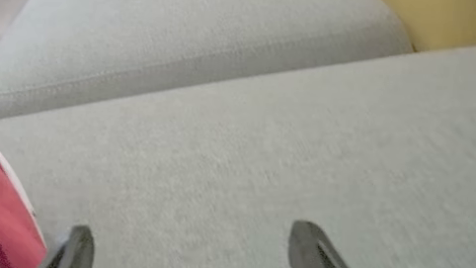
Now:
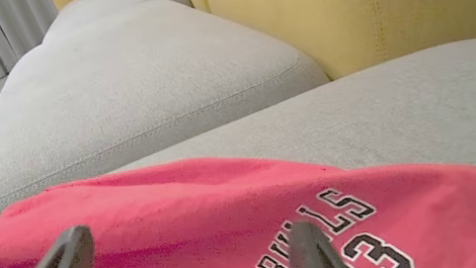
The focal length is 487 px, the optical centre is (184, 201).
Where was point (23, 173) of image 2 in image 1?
[59, 69]
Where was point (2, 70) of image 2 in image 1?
out of view
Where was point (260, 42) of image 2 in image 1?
out of view
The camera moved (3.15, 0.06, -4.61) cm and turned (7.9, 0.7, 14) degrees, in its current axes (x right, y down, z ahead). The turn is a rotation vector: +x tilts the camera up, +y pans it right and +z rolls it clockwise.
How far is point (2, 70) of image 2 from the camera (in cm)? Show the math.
Match in image 1: out of view, so can't triangulate
Estimated depth ≈ 357.0 cm
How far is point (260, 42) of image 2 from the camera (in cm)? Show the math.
Match in image 1: out of view, so can't triangulate
Estimated depth ≈ 73.2 cm
